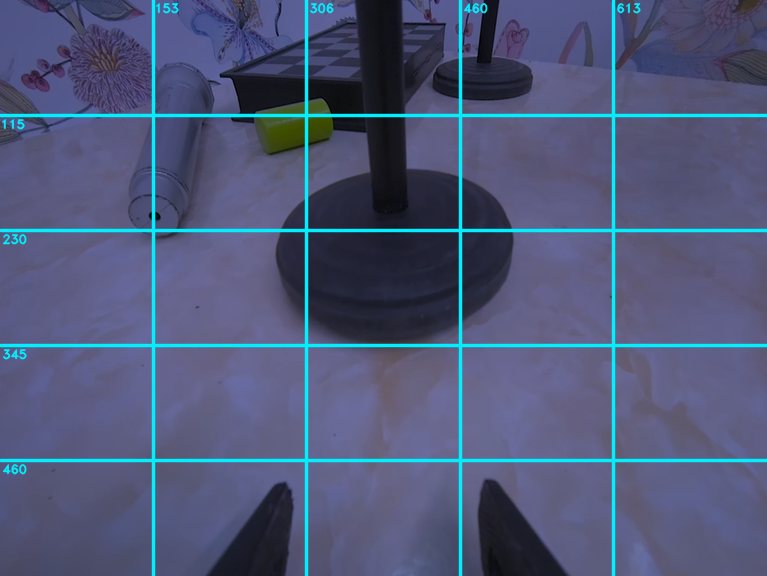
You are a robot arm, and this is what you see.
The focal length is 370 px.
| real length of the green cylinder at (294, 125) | 6.3 centimeters |
